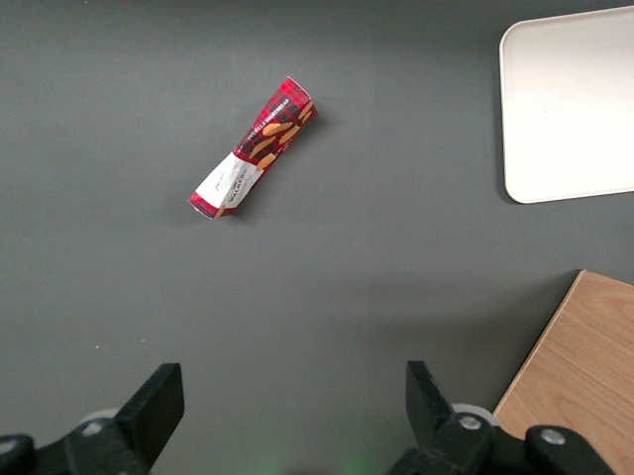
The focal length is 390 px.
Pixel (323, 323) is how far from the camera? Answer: around 0.644 m
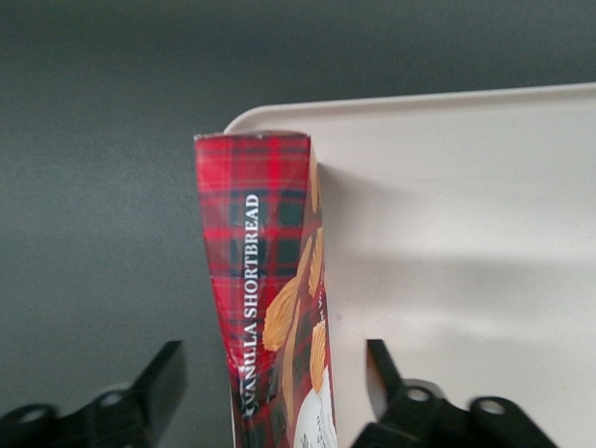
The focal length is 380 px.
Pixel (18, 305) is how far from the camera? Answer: around 0.241 m
